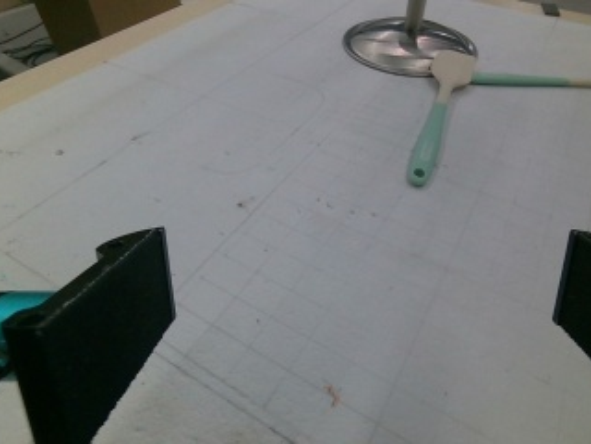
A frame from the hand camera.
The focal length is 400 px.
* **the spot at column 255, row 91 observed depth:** 37.3 centimeters
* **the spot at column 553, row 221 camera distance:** 25.5 centimeters
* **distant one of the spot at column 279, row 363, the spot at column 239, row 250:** the spot at column 239, row 250
